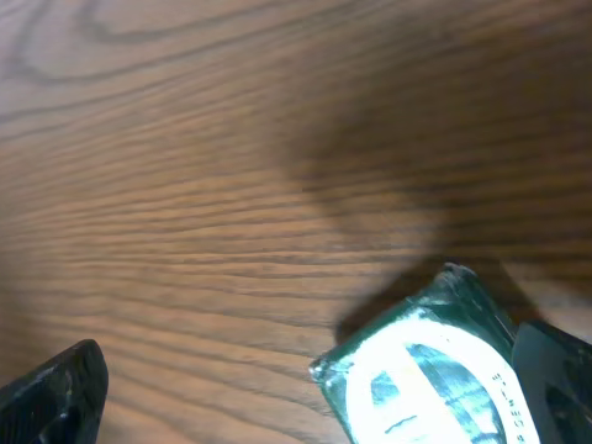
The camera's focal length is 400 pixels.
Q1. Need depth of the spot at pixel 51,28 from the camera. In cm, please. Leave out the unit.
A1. 27.0

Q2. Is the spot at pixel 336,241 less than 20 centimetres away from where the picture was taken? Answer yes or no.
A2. Yes

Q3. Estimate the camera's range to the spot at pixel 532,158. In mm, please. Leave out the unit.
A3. 129

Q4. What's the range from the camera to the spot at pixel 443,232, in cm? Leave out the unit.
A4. 14.3

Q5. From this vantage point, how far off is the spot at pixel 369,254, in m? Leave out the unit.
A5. 0.157

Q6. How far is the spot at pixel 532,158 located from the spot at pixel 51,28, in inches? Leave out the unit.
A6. 11.9

